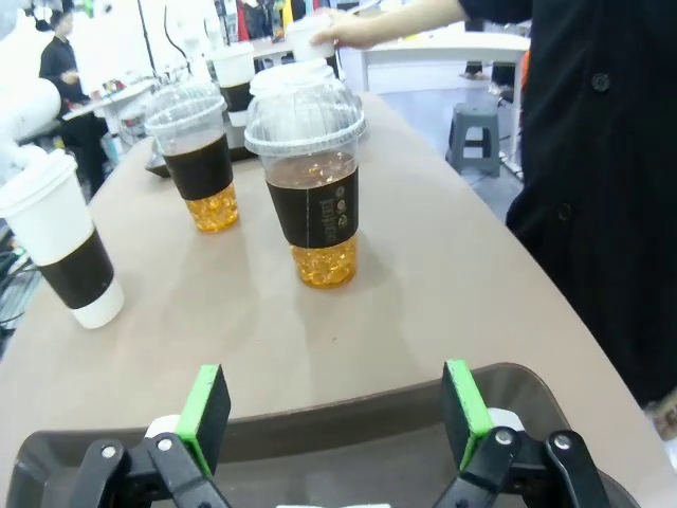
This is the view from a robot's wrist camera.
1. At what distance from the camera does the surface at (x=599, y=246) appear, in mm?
312 millimetres
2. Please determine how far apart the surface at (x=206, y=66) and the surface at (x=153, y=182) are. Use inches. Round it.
75 inches
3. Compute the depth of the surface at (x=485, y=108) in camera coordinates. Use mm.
2262 millimetres
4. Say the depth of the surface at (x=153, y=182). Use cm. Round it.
60 centimetres
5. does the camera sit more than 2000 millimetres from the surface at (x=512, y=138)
Yes
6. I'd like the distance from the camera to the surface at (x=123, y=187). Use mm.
608 millimetres
